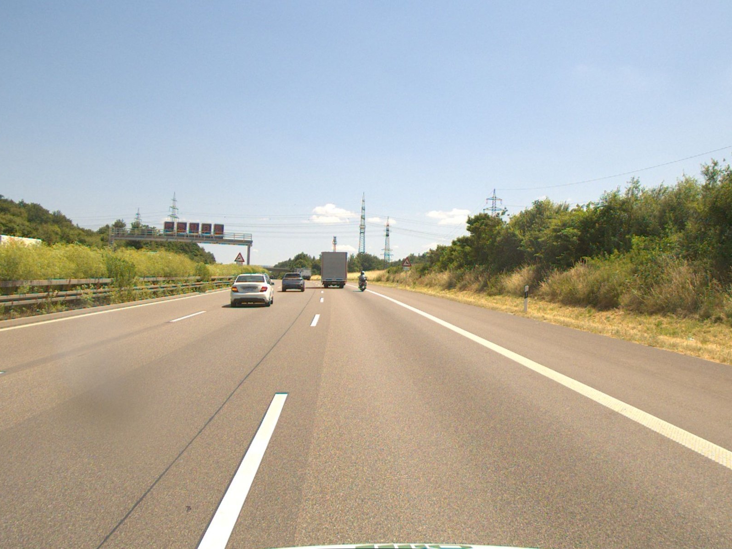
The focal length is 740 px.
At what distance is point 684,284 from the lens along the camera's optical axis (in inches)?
895

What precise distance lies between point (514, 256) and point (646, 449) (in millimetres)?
43927

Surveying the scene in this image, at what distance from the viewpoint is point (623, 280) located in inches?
1090

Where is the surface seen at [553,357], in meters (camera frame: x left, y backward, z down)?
(-3.46, -13.58, 1.47)

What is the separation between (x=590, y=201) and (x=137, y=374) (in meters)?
33.2

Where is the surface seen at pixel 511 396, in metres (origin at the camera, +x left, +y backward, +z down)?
(-1.82, -9.27, 1.46)

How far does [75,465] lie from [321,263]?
2618 inches

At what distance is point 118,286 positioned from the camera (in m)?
33.5

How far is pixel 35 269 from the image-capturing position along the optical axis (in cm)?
2405

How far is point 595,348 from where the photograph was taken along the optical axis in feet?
50.5

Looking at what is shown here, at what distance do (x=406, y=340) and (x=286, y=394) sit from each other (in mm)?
8134

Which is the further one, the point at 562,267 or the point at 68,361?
the point at 562,267

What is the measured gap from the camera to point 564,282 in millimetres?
33774

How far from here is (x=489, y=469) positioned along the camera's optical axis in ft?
19.2

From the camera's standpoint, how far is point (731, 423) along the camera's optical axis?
25.4 feet

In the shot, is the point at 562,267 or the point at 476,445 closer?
the point at 476,445

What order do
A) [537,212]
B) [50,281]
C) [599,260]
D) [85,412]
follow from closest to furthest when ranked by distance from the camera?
[85,412]
[50,281]
[599,260]
[537,212]

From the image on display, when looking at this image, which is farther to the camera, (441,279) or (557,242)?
(441,279)

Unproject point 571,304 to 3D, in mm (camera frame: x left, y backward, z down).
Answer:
(-8845, -31726, 1205)

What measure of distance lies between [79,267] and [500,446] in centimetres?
2599

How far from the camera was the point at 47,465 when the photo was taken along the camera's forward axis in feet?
19.4

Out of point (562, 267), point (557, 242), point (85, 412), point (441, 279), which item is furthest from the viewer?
point (441, 279)

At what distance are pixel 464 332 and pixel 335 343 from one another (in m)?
4.55
